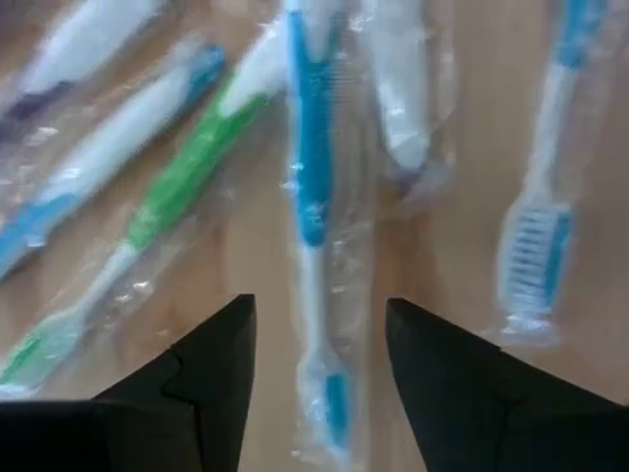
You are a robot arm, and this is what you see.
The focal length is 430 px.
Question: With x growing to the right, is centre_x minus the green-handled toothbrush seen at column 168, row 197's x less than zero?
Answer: no

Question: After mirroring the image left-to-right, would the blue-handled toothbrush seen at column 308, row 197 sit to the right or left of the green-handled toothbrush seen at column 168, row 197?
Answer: left

